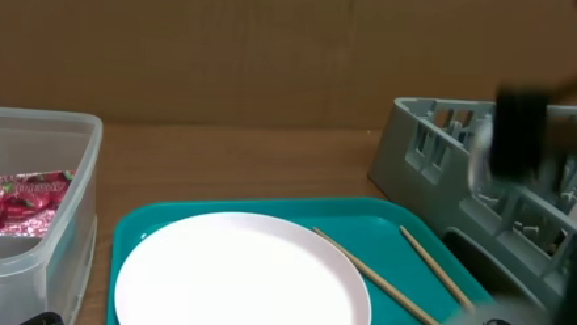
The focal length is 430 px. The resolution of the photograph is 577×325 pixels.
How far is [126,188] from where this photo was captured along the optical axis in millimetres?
447

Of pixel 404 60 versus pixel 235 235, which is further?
pixel 404 60

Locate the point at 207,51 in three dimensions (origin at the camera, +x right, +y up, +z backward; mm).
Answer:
(-109, 149, -579)

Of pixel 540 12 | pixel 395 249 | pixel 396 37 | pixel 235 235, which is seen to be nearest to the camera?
pixel 235 235

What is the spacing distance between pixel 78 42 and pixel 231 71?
7.79 inches

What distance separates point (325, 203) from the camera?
0.45m

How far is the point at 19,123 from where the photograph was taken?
324mm

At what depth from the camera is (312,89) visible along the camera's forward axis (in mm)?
650

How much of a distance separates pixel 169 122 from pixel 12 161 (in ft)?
0.94

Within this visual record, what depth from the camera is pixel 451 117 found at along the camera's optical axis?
56.6cm

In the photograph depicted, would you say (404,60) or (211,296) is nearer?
(211,296)

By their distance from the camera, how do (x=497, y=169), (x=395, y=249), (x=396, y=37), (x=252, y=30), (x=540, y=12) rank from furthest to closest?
(x=540, y=12) → (x=396, y=37) → (x=252, y=30) → (x=395, y=249) → (x=497, y=169)

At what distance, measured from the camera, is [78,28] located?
1.712 feet

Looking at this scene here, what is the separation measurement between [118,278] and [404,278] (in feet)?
0.80

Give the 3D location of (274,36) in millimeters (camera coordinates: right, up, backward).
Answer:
(-19, 173, -595)

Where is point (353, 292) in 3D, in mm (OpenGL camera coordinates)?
(52, -105, -337)

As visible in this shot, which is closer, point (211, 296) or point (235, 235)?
point (211, 296)

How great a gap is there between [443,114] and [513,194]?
0.22 m

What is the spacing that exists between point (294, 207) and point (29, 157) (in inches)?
9.61

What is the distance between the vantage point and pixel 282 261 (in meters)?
0.37

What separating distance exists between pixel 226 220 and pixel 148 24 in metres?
0.30

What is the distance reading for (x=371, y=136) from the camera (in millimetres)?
687

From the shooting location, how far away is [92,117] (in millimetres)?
334
